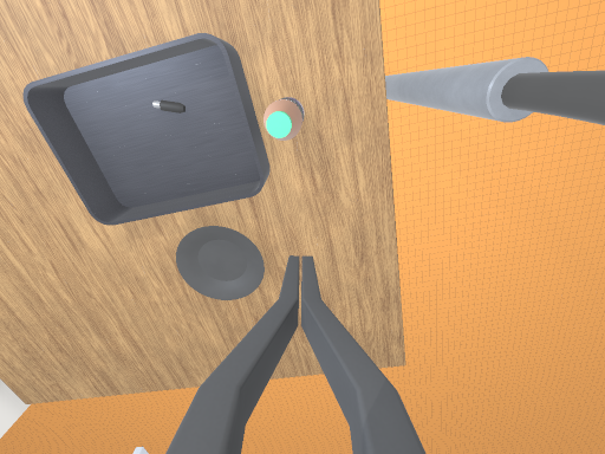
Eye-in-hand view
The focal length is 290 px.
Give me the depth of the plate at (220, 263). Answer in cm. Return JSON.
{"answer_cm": 61.1}

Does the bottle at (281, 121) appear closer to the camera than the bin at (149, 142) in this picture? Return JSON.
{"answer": true}

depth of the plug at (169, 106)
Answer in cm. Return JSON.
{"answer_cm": 46.1}

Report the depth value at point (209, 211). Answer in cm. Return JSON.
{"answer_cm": 56.2}

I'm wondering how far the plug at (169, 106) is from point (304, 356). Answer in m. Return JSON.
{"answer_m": 0.634}

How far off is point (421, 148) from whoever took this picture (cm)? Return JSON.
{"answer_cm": 133.3}

